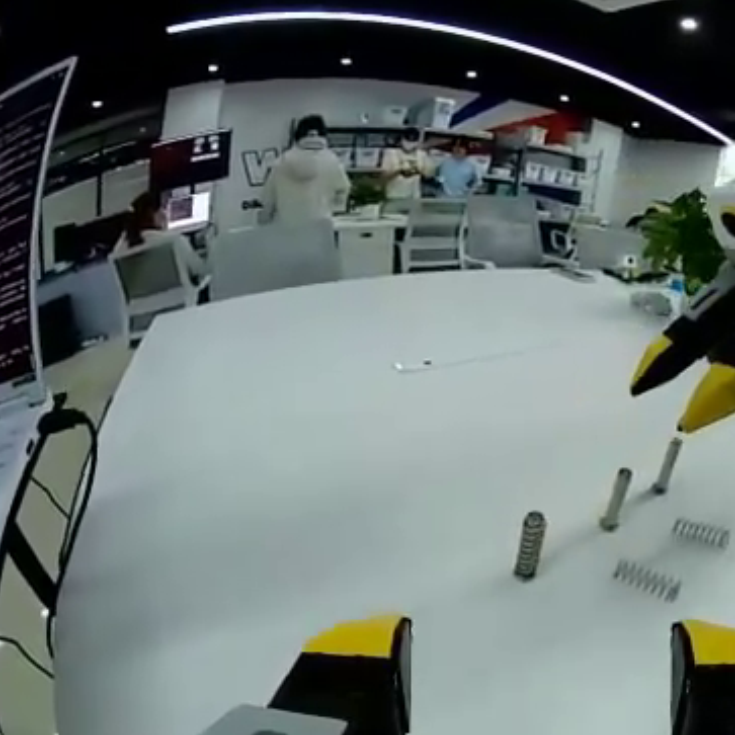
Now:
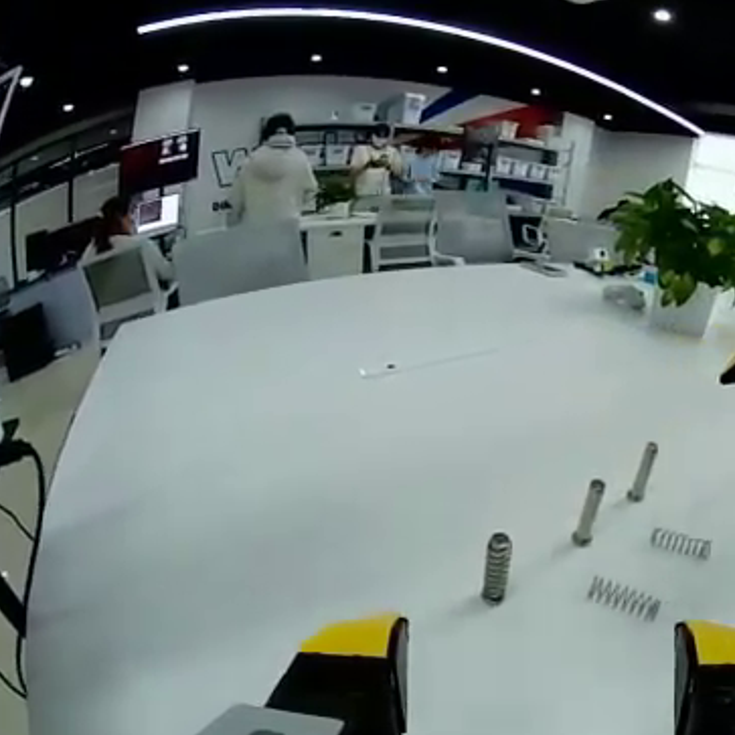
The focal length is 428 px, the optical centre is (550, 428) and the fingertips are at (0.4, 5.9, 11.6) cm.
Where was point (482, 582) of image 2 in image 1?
[515, 558]
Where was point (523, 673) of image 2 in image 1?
[549, 645]
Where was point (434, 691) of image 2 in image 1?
[462, 667]
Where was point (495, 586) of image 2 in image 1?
[527, 562]
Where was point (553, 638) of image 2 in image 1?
[579, 614]
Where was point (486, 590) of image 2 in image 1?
[519, 566]
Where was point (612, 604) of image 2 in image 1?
[636, 585]
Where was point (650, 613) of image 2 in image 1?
[671, 594]
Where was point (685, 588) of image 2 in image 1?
[703, 574]
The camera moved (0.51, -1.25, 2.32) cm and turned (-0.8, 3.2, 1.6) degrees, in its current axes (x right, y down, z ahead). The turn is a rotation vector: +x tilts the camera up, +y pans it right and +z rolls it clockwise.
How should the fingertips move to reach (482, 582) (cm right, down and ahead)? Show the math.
In image 1: (515, 558)
Lens distortion: too large to triangulate
Depth by eye ≈ 26.8 cm
Right of the camera ≈ -4.4 cm
Down from the camera ≈ 10.2 cm
From the fingertips = (right, down, depth) - fingertips = (-4.4, 10.2, 26.8) - (0.4, 5.9, 11.6) = (-4.8, 4.3, 15.2) cm
If I closed now, would that point be between the fingertips? no
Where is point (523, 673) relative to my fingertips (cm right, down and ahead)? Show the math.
In image 1: (549, 645)
Lens distortion: too large to triangulate
Depth by eye ≈ 22.9 cm
Right of the camera ≈ -1.6 cm
Down from the camera ≈ 14.8 cm
From the fingertips = (right, down, depth) - fingertips = (-1.6, 14.8, 22.9) - (0.4, 5.9, 11.6) = (-2.0, 8.9, 11.3) cm
If I closed now, would that point be between the fingertips? no
